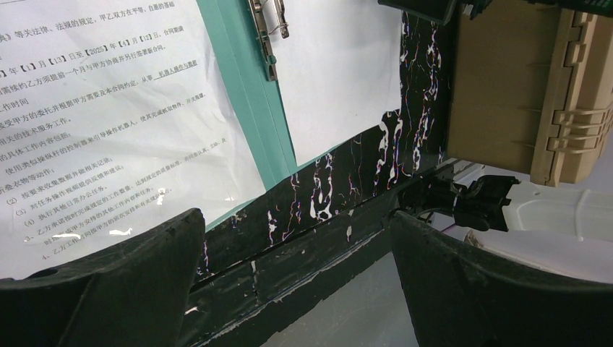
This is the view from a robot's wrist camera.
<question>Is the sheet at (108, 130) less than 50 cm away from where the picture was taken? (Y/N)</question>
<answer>Y.</answer>
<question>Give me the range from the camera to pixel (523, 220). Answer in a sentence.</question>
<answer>The depth is 45.6 cm.</answer>
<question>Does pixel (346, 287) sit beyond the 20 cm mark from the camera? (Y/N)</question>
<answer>Y.</answer>
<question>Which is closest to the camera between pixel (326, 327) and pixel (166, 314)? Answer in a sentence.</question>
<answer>That's pixel (166, 314).</answer>
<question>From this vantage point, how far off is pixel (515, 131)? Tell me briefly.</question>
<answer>49.7 cm from the camera.</answer>
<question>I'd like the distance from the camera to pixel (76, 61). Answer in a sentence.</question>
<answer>Its depth is about 20.2 cm.</answer>
